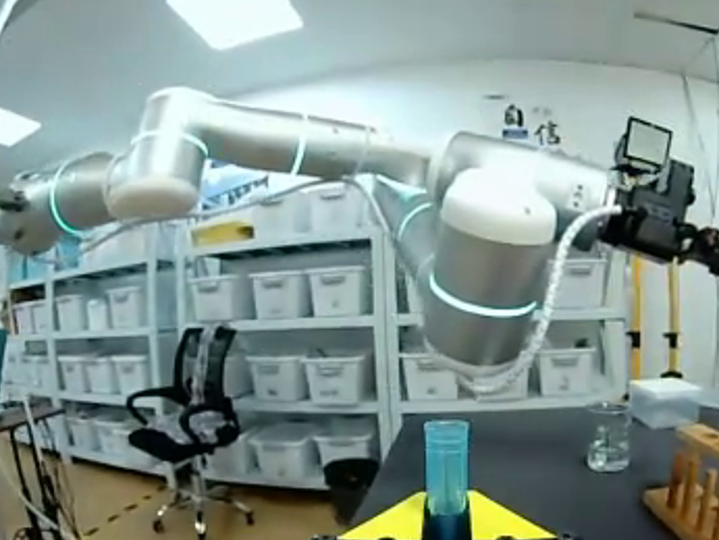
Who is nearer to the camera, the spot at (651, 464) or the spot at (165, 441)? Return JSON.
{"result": "spot at (651, 464)"}
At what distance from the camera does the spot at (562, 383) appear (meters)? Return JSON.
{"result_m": 1.84}
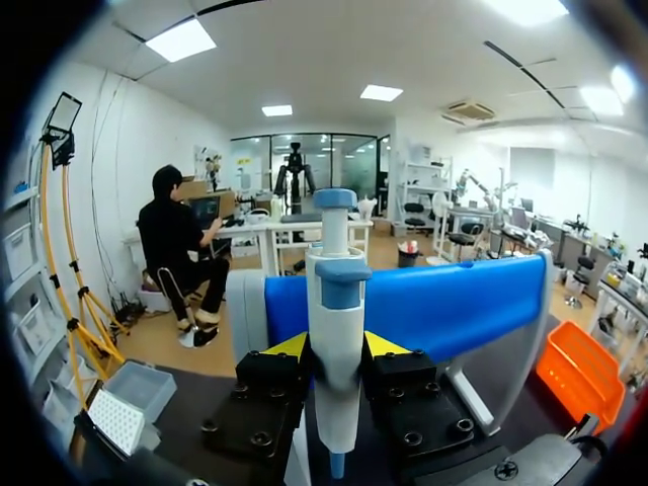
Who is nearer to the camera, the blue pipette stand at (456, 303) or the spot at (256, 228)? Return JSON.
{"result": "blue pipette stand at (456, 303)"}
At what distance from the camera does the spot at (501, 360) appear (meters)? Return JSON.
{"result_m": 0.31}
